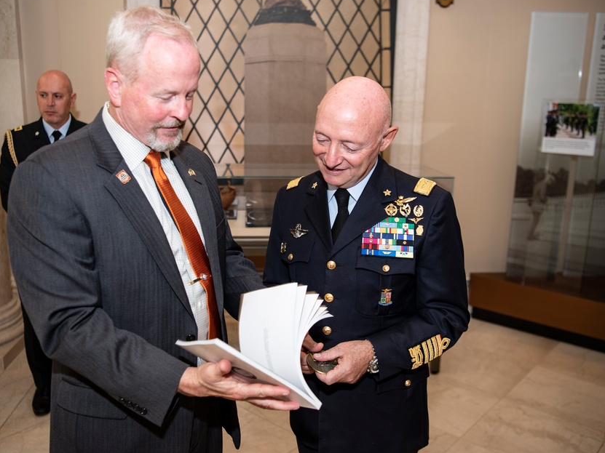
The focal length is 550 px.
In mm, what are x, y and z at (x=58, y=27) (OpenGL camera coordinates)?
(-2001, 1630, -4423)

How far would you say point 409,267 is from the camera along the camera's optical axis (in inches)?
63.5

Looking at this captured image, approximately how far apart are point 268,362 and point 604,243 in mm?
4327

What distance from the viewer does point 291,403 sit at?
50.4 inches

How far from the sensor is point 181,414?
1.47 metres

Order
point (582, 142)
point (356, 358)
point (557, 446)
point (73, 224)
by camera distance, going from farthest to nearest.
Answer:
point (582, 142)
point (557, 446)
point (356, 358)
point (73, 224)

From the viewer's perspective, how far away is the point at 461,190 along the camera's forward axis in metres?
5.22

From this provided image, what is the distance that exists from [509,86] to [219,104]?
104 inches

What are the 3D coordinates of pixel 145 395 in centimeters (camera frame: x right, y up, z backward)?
(-37, -40, -127)

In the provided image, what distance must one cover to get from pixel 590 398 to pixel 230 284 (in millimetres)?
2985

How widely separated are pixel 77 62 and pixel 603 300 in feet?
15.2

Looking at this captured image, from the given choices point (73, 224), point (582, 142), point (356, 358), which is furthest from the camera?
point (582, 142)

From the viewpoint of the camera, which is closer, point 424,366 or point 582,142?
point 424,366

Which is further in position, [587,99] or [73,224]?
[587,99]

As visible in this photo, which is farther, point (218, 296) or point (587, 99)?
point (587, 99)

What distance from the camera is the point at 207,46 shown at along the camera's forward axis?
476 cm

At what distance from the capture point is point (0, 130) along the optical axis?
14.4ft

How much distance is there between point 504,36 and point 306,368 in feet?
14.5

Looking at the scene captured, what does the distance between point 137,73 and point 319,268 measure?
0.78m

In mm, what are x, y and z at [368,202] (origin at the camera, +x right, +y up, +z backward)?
(199, 72, -1656)

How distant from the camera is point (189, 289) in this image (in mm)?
1449

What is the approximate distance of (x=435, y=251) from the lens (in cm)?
159

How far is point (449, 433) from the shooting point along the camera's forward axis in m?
3.18
